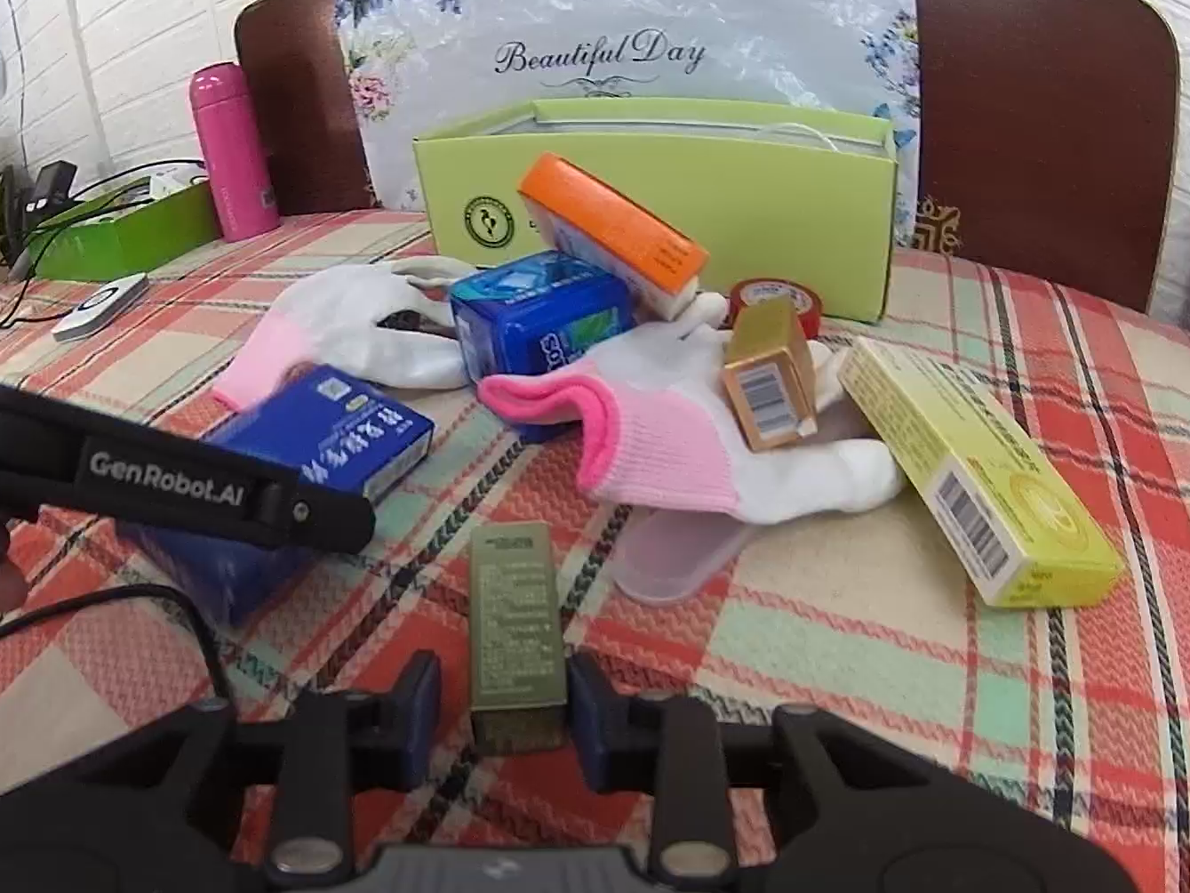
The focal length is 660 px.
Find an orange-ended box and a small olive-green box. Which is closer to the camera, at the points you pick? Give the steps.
Orange-ended box: at (614, 231), depth ≈ 20.0 cm
Small olive-green box: at (518, 631), depth ≈ 13.6 cm
Compare the depths: 13.6 < 20.0
Closer to the camera: small olive-green box
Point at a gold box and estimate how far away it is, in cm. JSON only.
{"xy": [770, 382], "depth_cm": 19.3}
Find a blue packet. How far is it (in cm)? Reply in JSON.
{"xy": [543, 320], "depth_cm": 22.6}
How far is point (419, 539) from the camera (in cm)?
22.0
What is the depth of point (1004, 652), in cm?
15.0
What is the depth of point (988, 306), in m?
0.295
